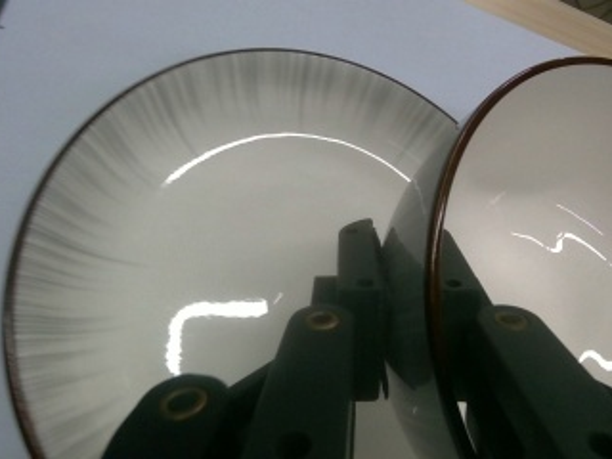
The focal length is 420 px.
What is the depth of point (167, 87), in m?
0.14
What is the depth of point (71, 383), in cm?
10.3
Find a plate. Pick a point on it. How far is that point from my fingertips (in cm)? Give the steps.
Where the fingertips would meet: pixel (385, 257), depth ≈ 11.4 cm
Plate: pixel (264, 146), depth ≈ 17.0 cm
Ahead = object depth - fingertip depth = 17.0 - 11.4 = 5.6 cm
Right of the fingertips ≈ -4.5 cm
Down from the fingertips ≈ -4.2 cm
Distance = sqrt(ahead^2 + right^2 + down^2) = sqrt(5.6^2 + (-4.5)^2 + (-4.2)^2) = 8.3 cm
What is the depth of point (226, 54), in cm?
15.1
